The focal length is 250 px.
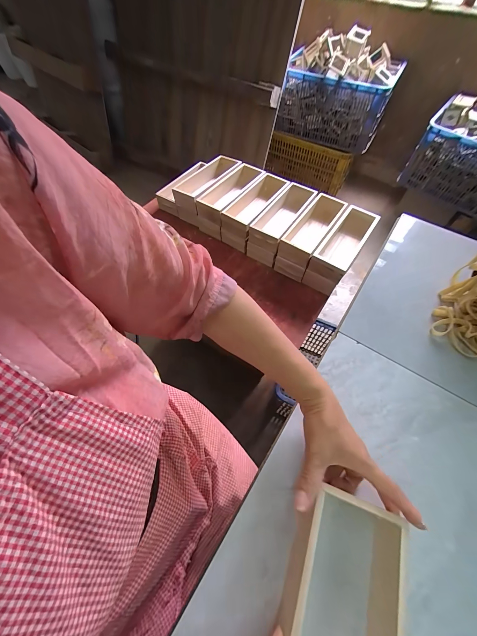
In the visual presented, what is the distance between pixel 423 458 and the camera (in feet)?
1.142

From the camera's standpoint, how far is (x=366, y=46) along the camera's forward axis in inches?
50.57

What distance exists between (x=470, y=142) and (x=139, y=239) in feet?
5.493

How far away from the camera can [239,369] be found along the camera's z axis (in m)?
1.064

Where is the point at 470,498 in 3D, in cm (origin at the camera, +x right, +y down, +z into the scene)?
(30.3, 23.6, 32.0)

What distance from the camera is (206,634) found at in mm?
264

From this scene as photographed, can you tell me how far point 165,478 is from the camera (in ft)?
1.055

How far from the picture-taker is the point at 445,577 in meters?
0.286

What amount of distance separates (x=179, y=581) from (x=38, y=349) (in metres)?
0.414

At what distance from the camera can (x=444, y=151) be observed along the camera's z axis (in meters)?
1.237

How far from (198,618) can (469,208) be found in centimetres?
190.7

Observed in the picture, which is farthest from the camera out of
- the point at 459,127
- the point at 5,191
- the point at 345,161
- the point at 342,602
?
the point at 345,161

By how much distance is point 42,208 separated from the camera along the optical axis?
0.137 metres

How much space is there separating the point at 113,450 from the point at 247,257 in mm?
778

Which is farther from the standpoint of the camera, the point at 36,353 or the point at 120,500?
the point at 120,500

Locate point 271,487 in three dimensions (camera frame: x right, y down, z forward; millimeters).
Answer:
(44, 228, 330)

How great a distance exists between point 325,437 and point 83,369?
258 millimetres

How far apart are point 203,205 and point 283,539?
851 mm

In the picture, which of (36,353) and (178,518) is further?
(178,518)

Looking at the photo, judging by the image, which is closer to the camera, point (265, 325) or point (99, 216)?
point (99, 216)

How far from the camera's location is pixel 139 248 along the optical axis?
0.666 ft

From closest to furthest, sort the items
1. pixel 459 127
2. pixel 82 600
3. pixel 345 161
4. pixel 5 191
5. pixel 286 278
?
pixel 5 191, pixel 82 600, pixel 286 278, pixel 459 127, pixel 345 161

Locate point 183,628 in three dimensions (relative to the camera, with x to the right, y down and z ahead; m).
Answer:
(-0.059, 0.337, 0.267)
